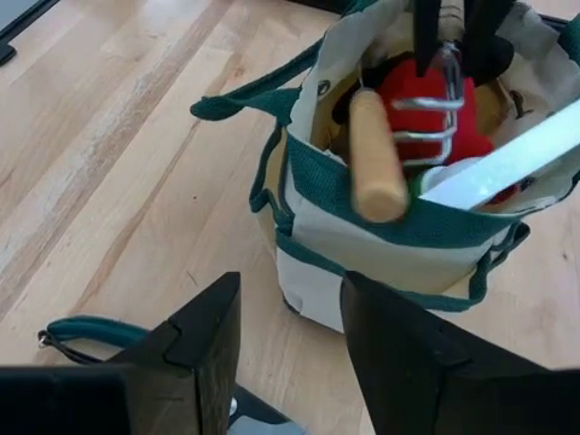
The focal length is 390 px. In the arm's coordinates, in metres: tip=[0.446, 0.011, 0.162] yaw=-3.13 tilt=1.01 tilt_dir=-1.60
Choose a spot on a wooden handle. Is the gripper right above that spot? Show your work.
Wooden handle: at (382, 199)
Going straight down, the gripper lands at: (253, 406)
Offset right in the image: about 0.036 m
Offset up in the image: about 0.040 m
Image right, in the arm's axes = (cos(yaw), sin(yaw)) = (cos(-3.13), sin(-3.13)) = (-1.000, -0.012)
Image up, in the arm's axes = (-sin(yaw), cos(yaw)) = (0.012, -1.000)
Move = offset right * image right + offset up * image up = 0.036 * (-1.000, -0.012) + 0.040 * (0.012, -1.000) = (-0.036, -0.040) m
New position = tip + move = (0.446, 0.011) + (-0.036, -0.040) = (0.410, -0.029) m
Distance to move = sqrt((-0.036)^2 + (-0.040)^2) = 0.054 m
Lined up (within 0.02 m)? 0.054 >= 0.02, so no
